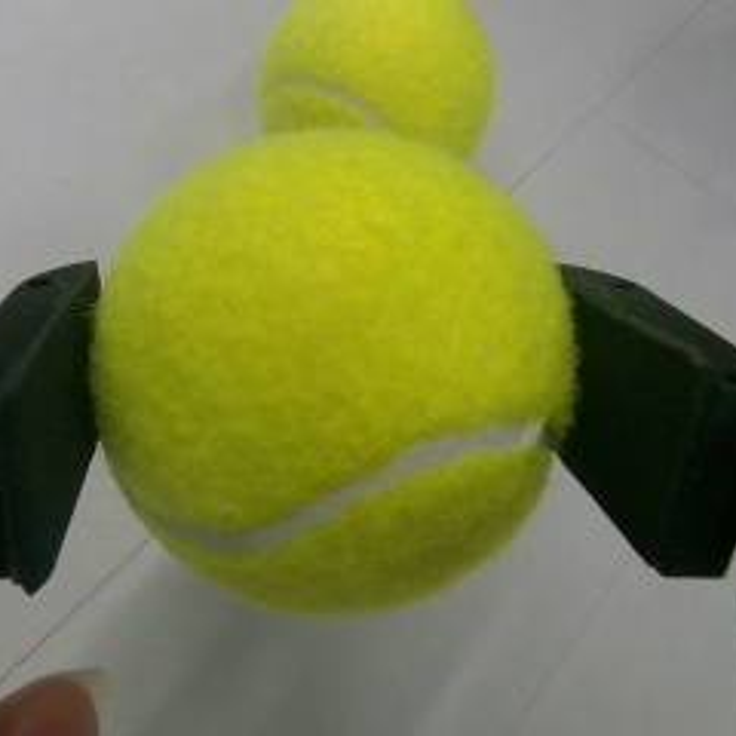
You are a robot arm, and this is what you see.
1. Work out how far the tennis ball at 329,357 is from the camera's viewpoint. Answer in cm.
7.6 centimeters.
2. Is the tennis ball at 329,357 more than 10 centimeters in width? Answer yes or no.
No.
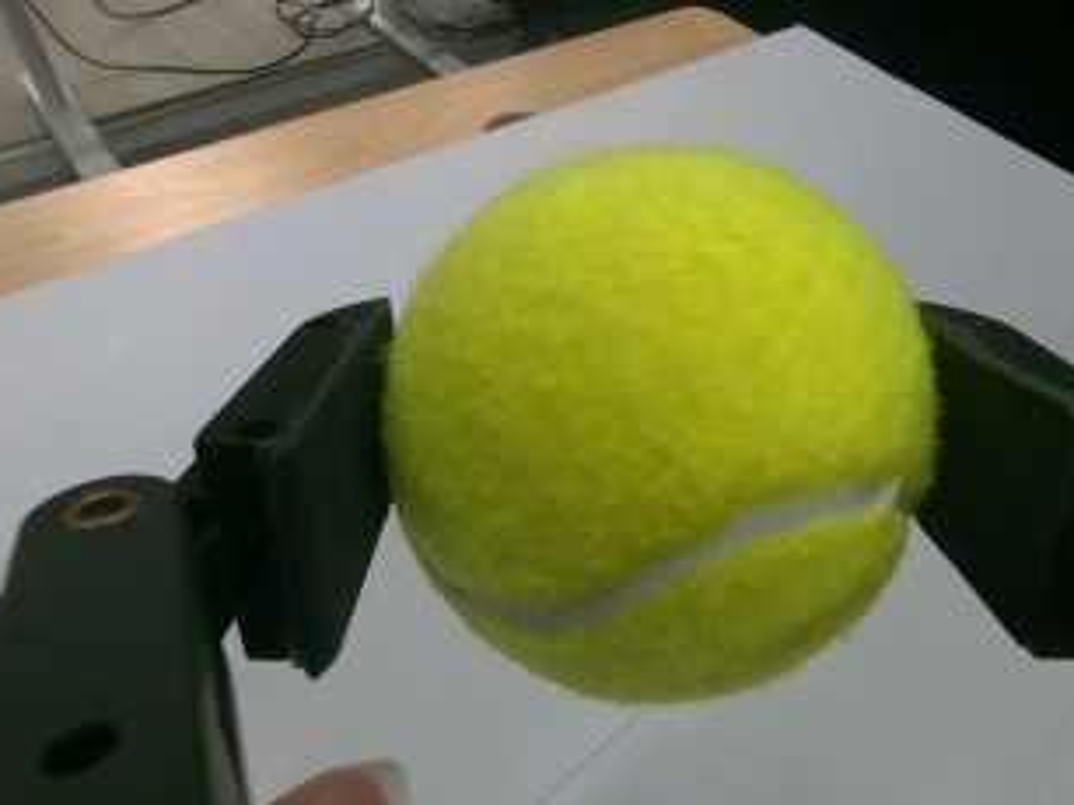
3. Work out how far the tennis ball is from the camera's viewpoint. Answer in cm.
7.6 centimeters.
